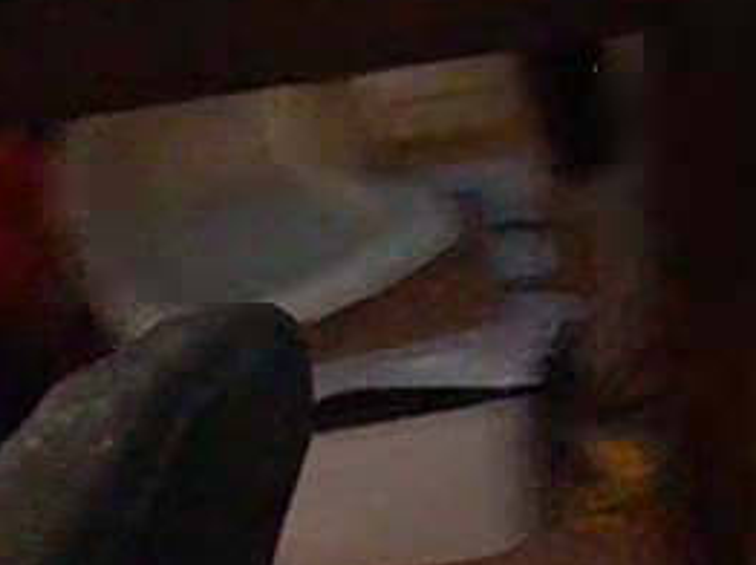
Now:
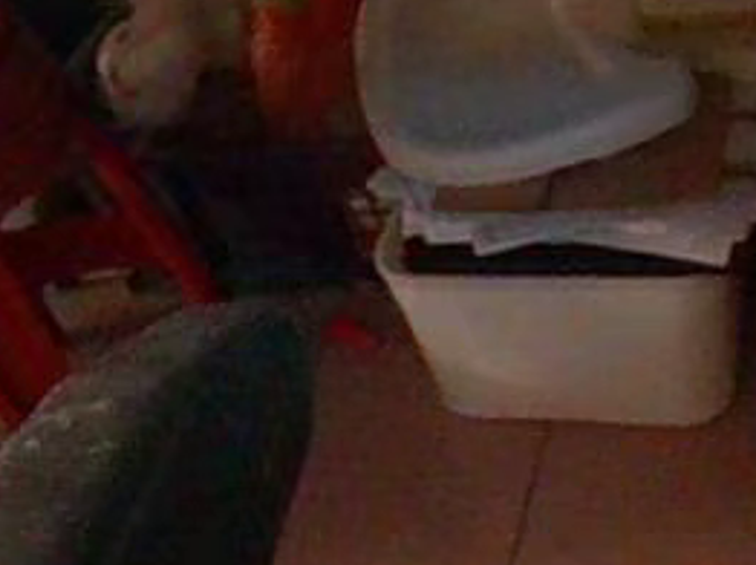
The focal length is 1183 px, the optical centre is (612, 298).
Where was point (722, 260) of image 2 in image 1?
[528, 378]
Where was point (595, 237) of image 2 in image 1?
[387, 380]
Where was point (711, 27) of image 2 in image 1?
[453, 145]
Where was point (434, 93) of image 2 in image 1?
[172, 251]
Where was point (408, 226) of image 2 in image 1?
hidden
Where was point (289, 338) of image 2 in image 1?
on the gripper
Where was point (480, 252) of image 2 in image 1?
hidden
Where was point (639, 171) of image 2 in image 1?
[419, 301]
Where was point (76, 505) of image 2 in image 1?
on the gripper
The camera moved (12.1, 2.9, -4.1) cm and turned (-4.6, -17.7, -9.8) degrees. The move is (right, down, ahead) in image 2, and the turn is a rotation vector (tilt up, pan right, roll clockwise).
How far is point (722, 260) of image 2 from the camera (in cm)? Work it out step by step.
In image 1: (528, 378)
Lens distortion: small
Without the rotation = (528, 378) rotated by (4.6, 17.7, 9.8) degrees = (893, 300)
Disparity in x = 893 - 722 = 171 px
Pixels from centre = 893 - 612 = 281 px
Depth = (focal length * move right - pixels from centre * move ahead) / disparity = (1183 * 12.1 - 281 * (-4.1)) / 171 = (14314.3 - (-1152.1)) / 171 = 15466.4 / 171 = 90.4 cm
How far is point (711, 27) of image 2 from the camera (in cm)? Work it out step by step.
In image 1: (453, 145)
Lens distortion: small
Without the rotation = (453, 145) rotated by (4.6, 17.7, 9.8) degrees = (858, 51)
Disparity in x = 858 - 711 = 147 px
Pixels from centre = 858 - 612 = 246 px
Depth = (focal length * move right - pixels from centre * move ahead) / disparity = (1183 * 12.1 - 246 * (-4.1)) / 147 = (14314.3 - (-1008.6)) / 147 = 15322.9 / 147 = 104.2 cm
